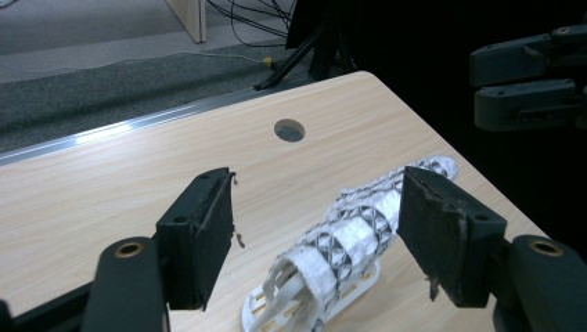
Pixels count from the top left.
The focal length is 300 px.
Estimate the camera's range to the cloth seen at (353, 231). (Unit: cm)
15.7 cm.

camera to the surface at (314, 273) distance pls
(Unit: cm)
14.1 cm.

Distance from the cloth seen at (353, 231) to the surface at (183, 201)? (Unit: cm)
10.3 cm.

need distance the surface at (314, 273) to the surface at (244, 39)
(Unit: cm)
170.4 cm.

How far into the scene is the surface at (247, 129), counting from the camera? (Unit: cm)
44.9 cm.

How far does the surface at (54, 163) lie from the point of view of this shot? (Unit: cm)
35.7 cm.

